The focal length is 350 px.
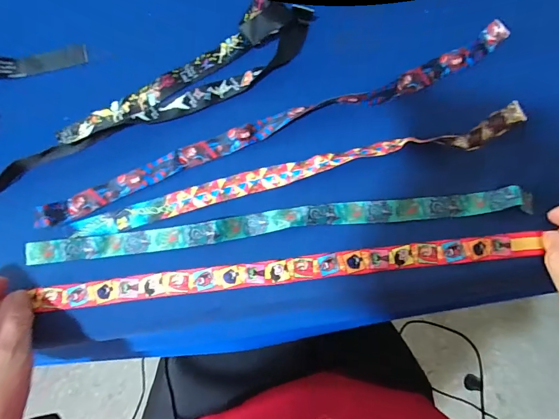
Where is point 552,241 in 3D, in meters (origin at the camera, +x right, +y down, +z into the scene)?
(0.227, 0.027, 0.293)

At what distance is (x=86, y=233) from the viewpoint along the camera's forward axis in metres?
0.306

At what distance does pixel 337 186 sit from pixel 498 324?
976mm

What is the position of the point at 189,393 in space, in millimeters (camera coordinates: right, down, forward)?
(-92, 188, 361)

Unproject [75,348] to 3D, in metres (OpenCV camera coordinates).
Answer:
(-0.208, 0.142, 0.359)

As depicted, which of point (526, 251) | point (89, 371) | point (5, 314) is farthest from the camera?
point (89, 371)

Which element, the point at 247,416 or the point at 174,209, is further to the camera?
the point at 247,416

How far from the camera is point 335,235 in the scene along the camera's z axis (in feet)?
1.052

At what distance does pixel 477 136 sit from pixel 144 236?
307mm

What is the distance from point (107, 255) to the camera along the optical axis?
302 millimetres

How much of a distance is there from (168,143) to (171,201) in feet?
0.185

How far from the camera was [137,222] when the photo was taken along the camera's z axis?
0.309 metres

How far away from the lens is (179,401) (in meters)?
0.361

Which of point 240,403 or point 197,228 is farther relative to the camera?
point 240,403

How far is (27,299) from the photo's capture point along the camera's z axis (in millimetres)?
297

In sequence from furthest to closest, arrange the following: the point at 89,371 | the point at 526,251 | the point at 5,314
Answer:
the point at 89,371 > the point at 526,251 > the point at 5,314

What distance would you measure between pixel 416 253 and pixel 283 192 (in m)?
0.127

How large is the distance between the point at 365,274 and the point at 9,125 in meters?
0.352

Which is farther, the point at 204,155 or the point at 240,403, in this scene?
the point at 240,403

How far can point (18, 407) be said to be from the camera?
0.243 meters

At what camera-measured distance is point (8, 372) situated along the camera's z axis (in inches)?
9.45

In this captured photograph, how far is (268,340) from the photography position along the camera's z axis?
0.358 metres

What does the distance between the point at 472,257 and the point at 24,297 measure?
380 mm
